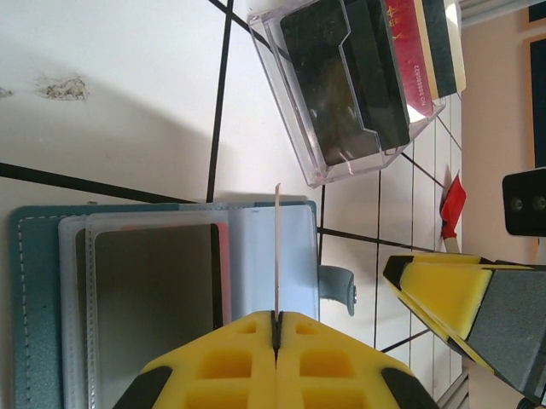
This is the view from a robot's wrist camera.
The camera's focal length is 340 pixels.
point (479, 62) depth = 69.5 centimetres.
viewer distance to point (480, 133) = 66.6 centimetres.
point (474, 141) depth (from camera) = 66.8 centimetres.
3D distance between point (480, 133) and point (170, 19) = 70.1 centimetres.
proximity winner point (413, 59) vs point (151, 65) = Point (151, 65).
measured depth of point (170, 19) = 14.1 centimetres.
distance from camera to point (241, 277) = 15.6 centimetres.
